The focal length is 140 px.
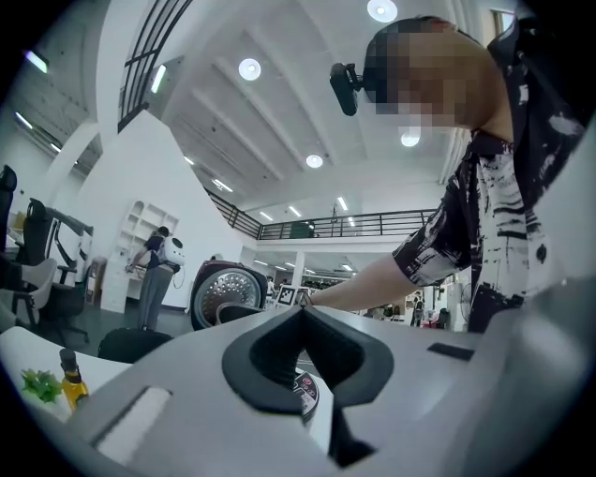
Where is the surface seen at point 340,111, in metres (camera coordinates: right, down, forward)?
(1.357, -4.050, 3.510)

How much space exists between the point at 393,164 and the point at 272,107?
16.028 feet

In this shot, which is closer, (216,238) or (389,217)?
(216,238)

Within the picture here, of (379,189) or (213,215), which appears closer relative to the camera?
(213,215)

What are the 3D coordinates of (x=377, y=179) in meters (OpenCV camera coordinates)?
(2.985, -2.227, 4.696)

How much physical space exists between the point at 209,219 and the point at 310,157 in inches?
137.54

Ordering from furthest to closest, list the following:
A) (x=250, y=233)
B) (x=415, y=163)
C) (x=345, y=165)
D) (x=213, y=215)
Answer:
(x=250, y=233), (x=345, y=165), (x=415, y=163), (x=213, y=215)

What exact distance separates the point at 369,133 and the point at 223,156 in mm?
6281

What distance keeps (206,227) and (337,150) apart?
5.30 meters

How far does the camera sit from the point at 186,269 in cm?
262.9

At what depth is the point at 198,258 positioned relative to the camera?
2886 millimetres

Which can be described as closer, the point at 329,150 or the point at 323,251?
the point at 323,251

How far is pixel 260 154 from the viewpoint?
18.807ft

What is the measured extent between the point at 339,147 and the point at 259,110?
3270mm

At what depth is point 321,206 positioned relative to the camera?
7560mm

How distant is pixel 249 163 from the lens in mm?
6215

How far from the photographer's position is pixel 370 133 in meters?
3.82

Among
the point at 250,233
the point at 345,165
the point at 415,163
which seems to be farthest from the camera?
the point at 250,233

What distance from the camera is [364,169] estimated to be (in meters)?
5.02

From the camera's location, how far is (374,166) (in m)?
4.81

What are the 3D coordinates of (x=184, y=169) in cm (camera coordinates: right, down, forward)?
(-258.1, -156.2, 251.0)

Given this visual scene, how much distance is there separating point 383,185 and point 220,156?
7264 millimetres

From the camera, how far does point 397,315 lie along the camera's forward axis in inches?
221.68
